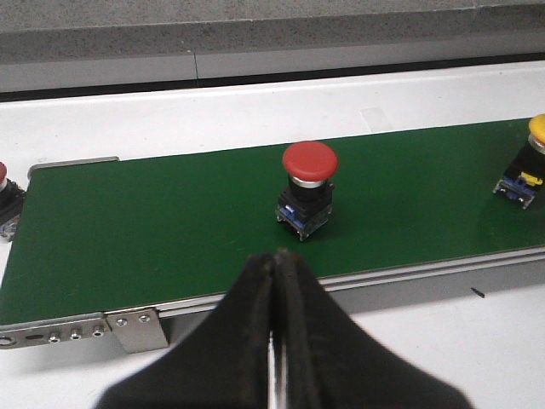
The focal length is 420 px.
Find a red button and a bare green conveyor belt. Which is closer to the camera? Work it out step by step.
Red button: at (309, 161), depth ≈ 29.0 cm
Bare green conveyor belt: at (142, 232), depth ≈ 33.4 cm
Compare the depths: 29.0 < 33.4
Closer: red button
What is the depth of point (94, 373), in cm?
32.9
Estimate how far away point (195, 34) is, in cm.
51.3
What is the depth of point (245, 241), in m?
0.330
